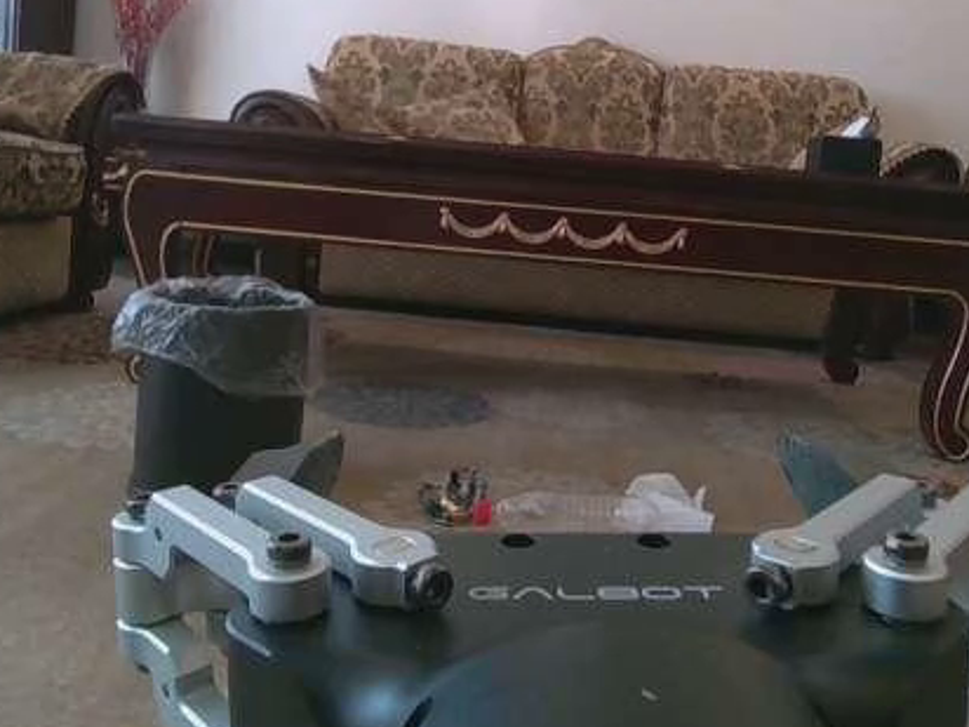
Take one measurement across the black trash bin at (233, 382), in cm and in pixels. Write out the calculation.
Actual size: about 21.3 cm
Edges: (139, 387), (311, 379)
Size in the image = sqrt((311 - 139)^2 + (387 - 379)^2) = 172 px
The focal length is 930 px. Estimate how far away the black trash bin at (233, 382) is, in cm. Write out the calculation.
Distance from the camera = focal length * actual size / size in the image = 930 * 21.3 / 172 = 115.2 cm
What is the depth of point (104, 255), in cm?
253.3
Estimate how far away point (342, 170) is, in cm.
175.4
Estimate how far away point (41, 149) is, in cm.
211.2
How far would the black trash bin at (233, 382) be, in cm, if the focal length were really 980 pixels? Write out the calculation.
Distance from the camera = focal length * actual size / size in the image = 980 * 21.3 / 172 = 121.4 cm
